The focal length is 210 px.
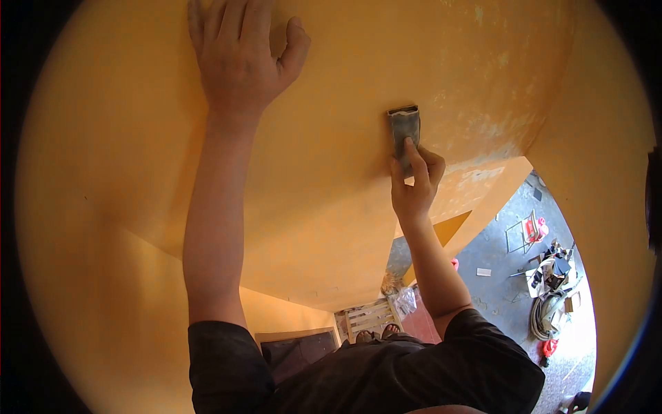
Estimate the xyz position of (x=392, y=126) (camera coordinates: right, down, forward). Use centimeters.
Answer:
(6.9, -9.7, 26.0)

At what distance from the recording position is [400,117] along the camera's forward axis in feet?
0.814

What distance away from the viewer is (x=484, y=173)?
57.0cm

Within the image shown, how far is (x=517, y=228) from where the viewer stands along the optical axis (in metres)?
2.958

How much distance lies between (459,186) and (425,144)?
369 millimetres

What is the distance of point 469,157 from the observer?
14.99 inches

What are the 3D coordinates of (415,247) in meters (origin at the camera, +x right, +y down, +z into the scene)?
(0.131, 0.078, 0.341)

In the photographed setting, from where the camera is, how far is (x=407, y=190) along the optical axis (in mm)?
316

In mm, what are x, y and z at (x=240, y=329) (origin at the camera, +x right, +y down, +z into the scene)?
(-131, 170, 221)

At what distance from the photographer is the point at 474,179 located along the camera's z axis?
582 millimetres

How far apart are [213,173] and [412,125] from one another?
0.256 meters

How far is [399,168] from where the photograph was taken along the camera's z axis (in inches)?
12.58

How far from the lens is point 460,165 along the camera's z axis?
1.303 ft

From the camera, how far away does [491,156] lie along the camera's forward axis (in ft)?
1.316
